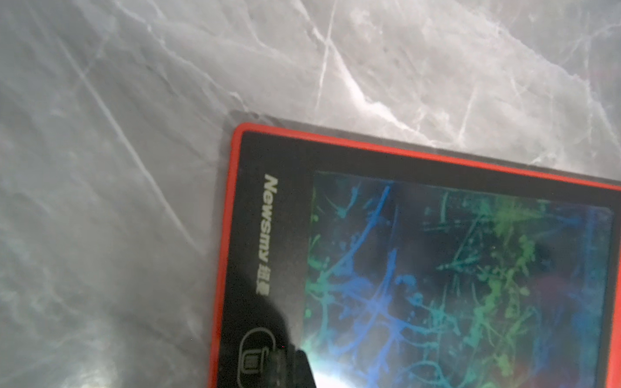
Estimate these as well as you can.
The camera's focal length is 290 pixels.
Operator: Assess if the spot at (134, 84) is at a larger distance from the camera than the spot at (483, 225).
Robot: nope
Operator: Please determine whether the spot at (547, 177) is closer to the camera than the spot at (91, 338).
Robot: nope
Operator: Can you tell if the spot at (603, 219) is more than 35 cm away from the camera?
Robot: nope
